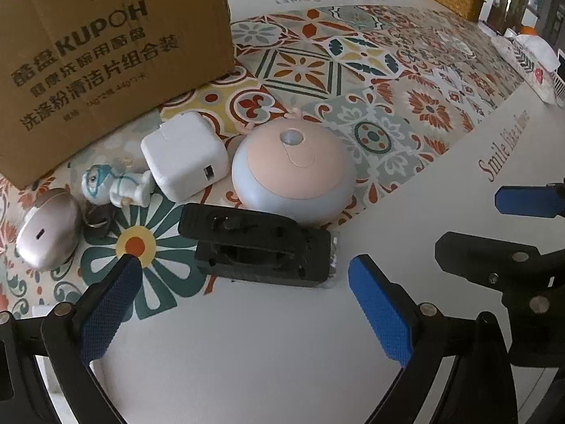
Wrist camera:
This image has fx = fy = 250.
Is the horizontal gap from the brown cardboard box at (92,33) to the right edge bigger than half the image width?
yes
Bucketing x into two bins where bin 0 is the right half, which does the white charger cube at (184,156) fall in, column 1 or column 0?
column 1
